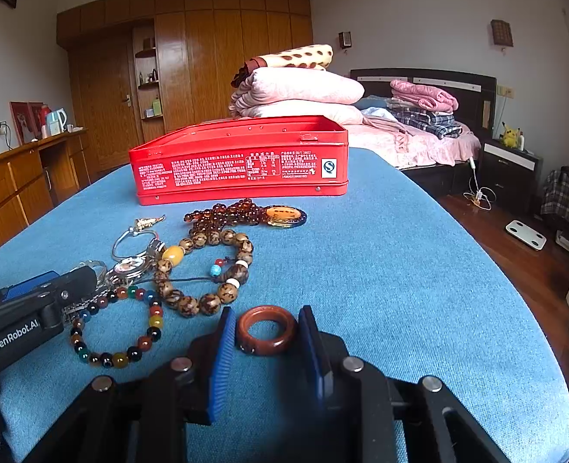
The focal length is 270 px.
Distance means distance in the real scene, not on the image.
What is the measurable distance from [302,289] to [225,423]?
0.086 metres

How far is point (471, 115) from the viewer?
1.793 m

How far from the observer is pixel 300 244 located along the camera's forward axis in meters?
0.192

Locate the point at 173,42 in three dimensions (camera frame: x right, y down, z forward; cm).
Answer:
(-136.0, -247.0, 256.5)

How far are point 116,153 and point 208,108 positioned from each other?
4.970ft

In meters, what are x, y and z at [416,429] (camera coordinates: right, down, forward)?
(0.039, 0.055, 0.053)

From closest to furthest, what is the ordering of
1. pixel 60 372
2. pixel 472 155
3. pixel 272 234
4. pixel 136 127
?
pixel 60 372
pixel 272 234
pixel 472 155
pixel 136 127

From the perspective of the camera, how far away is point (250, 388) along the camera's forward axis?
94mm

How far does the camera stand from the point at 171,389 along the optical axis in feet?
0.194

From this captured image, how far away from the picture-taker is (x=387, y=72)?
2.483 m

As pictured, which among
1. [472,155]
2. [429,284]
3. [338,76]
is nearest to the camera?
[429,284]

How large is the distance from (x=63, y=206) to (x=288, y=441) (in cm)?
47.6

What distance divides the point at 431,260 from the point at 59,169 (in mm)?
2183

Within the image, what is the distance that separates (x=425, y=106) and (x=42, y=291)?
6.244 feet

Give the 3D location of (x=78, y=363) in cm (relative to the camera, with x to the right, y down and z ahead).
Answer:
(-10.8, 6.8, 9.5)

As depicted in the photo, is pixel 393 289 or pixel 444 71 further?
pixel 444 71

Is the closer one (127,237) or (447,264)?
(447,264)

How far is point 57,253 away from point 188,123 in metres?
3.450

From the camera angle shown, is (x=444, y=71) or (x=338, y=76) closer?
(x=338, y=76)

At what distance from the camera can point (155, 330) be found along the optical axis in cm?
11.5

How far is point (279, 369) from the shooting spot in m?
0.103

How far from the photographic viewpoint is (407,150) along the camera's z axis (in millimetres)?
1334

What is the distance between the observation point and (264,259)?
17.7cm
